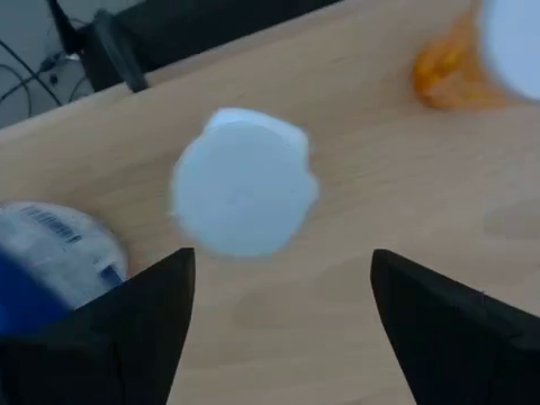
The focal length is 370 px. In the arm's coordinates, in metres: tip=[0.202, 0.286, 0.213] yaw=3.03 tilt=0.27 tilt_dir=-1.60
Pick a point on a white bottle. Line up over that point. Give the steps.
White bottle: at (245, 179)
Where the gripper would land: (280, 230)
Gap right in the image ≈ -0.013 m
Gap up in the image ≈ 0.027 m
Image right, in the arm's axes = (cos(yaw), sin(yaw)) = (cos(3.03), sin(3.03)) = (-0.994, 0.111)
Image up, in the arm's axes = (-sin(yaw), cos(yaw)) = (-0.111, -0.994)
Move = gap right × image right + gap up × image up = -0.013 × (-0.994, 0.111) + 0.027 × (-0.111, -0.994) = (0.010, -0.028) m
Goal = tip + move = (0.202, 0.286) + (0.010, -0.028) = (0.212, 0.258) m
Distance to move = √(0.010² + (-0.028)²) = 0.030 m
Lined up already (within 0.02 m)? 0.030 ≥ 0.02, so no
